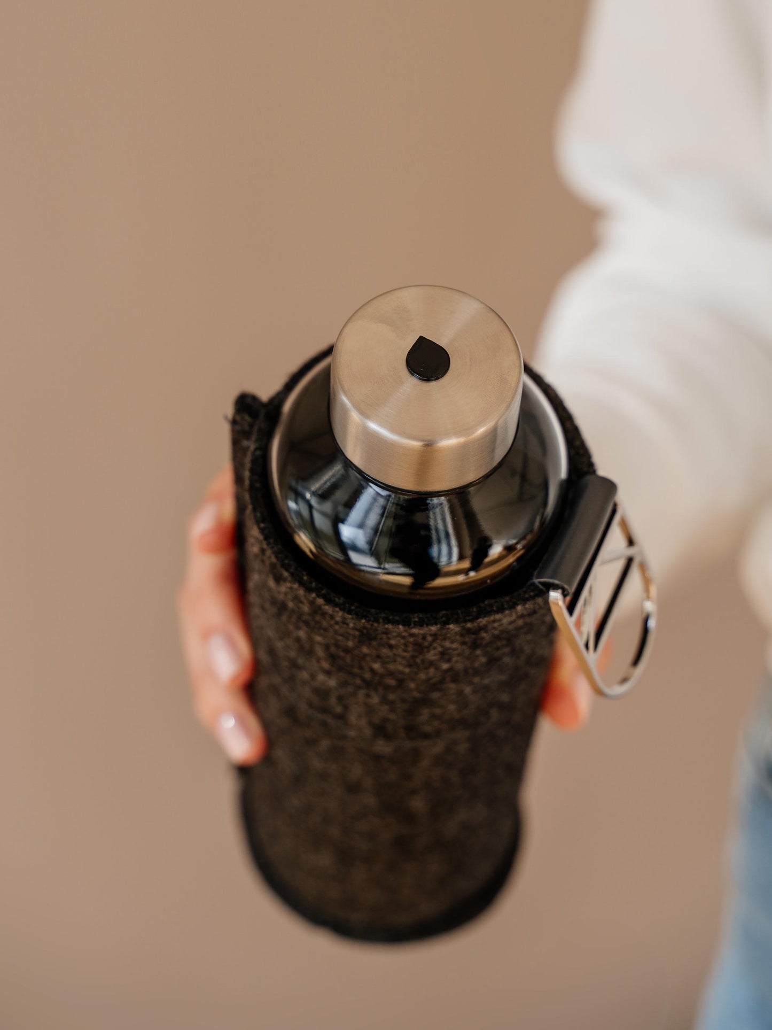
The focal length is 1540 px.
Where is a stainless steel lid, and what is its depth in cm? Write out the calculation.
Location: (426, 389)
Edge pixels: (420, 490), (430, 286)
Apparent size = √((430 − 420)² + (490 − 286)²) = 204 px
Real size ≈ 4.8 cm
Distance from the camera = focal length × real size / apparent size = 1540 × 4.8 / 204 = 36.2 cm
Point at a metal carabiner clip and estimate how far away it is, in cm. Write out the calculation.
Location: (582, 580)
Edge pixels: (586, 477), (610, 695)
Apparent size = √((610 − 586)² + (695 − 477)²) = 219 px
Real size ≈ 5.7 cm
Distance from the camera = focal length × real size / apparent size = 1540 × 5.7 / 219 = 40.1 cm
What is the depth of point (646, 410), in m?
0.523
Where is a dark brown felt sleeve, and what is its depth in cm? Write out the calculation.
Location: (381, 727)
Edge pixels: (315, 361), (422, 933)
Apparent size = √((422 − 315)² + (933 − 361)²) = 582 px
Real size ≈ 17.1 cm
Distance from the camera = focal length × real size / apparent size = 1540 × 17.1 / 582 = 45.2 cm
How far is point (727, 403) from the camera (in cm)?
54.3
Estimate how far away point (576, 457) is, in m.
0.416
